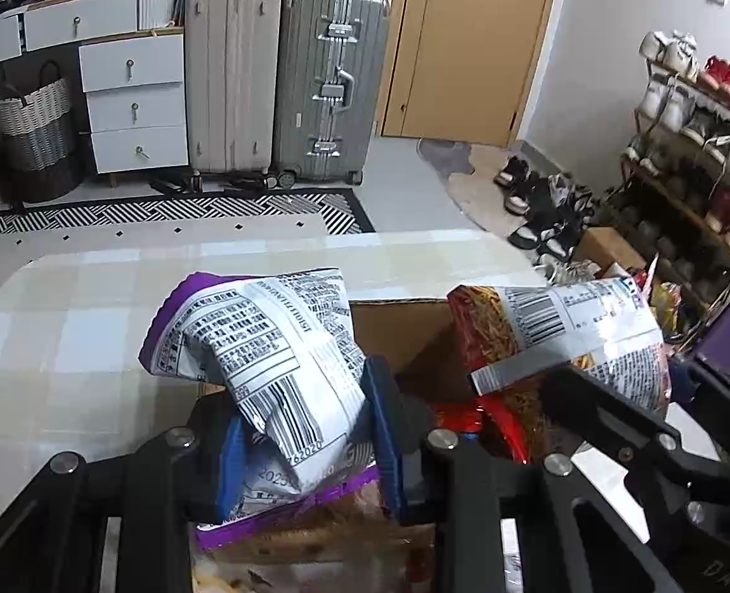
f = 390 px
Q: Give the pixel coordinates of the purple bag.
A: (259, 348)
